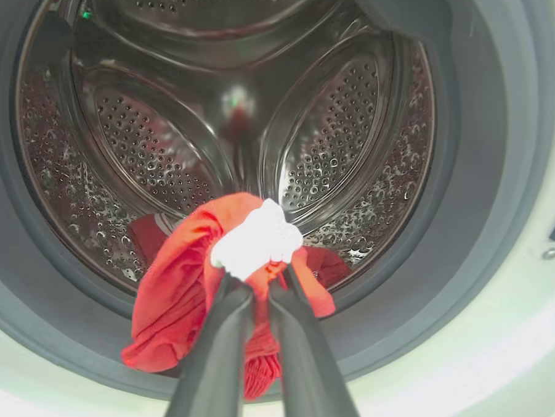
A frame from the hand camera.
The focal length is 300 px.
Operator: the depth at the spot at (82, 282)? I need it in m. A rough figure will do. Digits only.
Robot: 0.20
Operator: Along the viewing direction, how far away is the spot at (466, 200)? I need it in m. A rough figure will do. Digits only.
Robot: 0.16
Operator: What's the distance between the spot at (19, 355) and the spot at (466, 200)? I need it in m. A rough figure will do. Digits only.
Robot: 0.29
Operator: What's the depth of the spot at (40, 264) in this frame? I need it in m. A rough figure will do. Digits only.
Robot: 0.19
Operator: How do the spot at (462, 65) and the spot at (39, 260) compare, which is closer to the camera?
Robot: spot at (462, 65)
